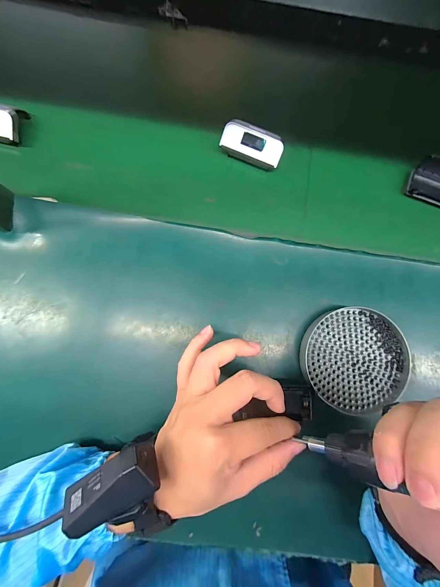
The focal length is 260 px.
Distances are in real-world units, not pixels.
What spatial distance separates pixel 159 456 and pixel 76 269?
0.705ft

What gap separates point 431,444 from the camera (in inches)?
5.22

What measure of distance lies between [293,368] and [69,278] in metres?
0.28

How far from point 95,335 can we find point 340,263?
0.979 feet

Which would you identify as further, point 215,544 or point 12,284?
point 12,284

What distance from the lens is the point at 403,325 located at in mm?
303

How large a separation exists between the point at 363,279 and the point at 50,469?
1.229ft

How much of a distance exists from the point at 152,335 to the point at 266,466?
172 millimetres

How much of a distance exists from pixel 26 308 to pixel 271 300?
11.05 inches

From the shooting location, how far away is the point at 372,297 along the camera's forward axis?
303 millimetres

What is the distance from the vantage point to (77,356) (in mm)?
290

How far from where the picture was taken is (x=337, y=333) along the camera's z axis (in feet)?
0.94

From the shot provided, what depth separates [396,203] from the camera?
0.34 metres

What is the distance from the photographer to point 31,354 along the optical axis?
11.17 inches

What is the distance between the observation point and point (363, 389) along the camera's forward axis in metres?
0.28

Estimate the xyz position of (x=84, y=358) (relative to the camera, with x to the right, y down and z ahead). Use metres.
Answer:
(-0.155, 0.074, 0.292)

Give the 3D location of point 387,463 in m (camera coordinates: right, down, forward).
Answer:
(0.096, 0.097, 0.144)

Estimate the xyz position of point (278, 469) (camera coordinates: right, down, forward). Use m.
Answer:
(0.048, 0.144, 0.206)

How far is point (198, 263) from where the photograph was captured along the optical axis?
0.977 ft

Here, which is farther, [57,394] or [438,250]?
[438,250]
